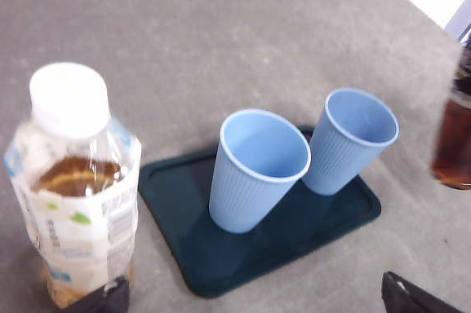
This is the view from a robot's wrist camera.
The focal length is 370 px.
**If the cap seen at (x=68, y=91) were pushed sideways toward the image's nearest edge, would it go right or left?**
left

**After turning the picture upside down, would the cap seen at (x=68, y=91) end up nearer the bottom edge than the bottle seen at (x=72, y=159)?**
yes

